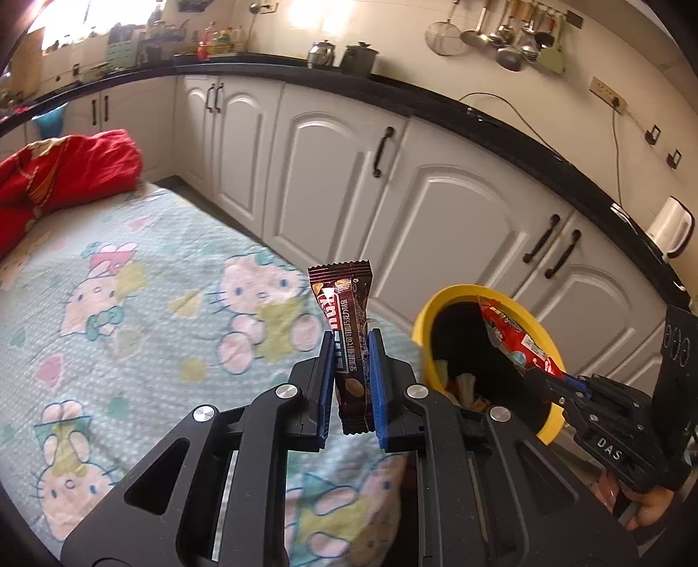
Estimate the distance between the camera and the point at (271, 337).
0.196 m from the camera.
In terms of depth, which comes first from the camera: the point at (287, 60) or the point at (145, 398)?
The point at (145, 398) is the nearer one.
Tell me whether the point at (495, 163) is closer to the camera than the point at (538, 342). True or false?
False.
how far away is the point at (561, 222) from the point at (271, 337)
I'd say 0.544 m.
